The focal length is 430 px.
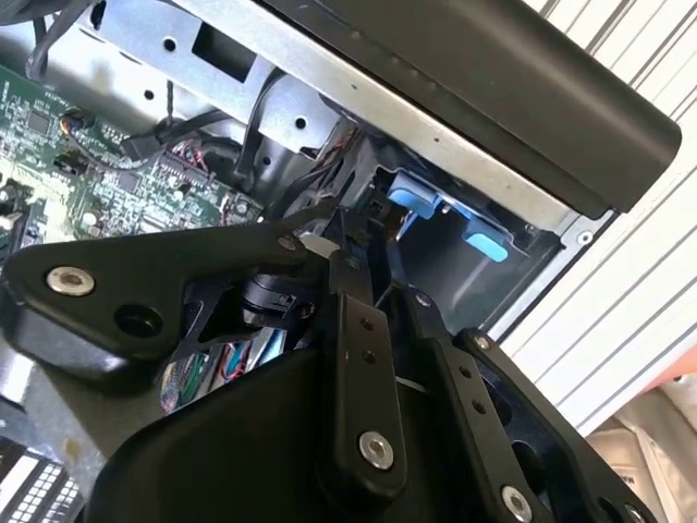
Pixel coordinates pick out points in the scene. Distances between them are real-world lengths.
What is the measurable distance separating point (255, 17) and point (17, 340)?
0.297 feet

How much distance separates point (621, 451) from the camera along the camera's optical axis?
0.56 meters

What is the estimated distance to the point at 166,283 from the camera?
77mm

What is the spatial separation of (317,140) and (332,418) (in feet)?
0.49

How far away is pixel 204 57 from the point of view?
0.18 metres

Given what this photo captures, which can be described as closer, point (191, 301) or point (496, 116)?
point (191, 301)

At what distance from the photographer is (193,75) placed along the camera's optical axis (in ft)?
0.59

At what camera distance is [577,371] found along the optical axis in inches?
15.28

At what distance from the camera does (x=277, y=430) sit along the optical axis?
0.07 m

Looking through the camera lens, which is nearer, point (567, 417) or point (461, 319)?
point (461, 319)

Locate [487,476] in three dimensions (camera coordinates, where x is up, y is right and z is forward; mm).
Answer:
(-34, 22, 67)

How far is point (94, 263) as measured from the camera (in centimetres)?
7.3

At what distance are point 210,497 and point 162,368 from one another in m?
0.02

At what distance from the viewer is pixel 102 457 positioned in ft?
0.19

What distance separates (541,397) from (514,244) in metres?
0.07

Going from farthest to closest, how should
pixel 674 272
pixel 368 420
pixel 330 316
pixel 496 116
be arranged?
pixel 674 272
pixel 496 116
pixel 330 316
pixel 368 420

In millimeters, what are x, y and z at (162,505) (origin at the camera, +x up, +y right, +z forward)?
(-30, -22, 52)

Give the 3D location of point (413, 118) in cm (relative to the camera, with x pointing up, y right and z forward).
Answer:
(4.0, 1.9, 12.2)

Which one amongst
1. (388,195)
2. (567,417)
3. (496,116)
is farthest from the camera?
(567,417)

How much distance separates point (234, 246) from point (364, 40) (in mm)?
64

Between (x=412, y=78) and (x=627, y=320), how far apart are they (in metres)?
0.35

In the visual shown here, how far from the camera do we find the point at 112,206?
0.29m

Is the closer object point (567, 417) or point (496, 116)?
point (496, 116)
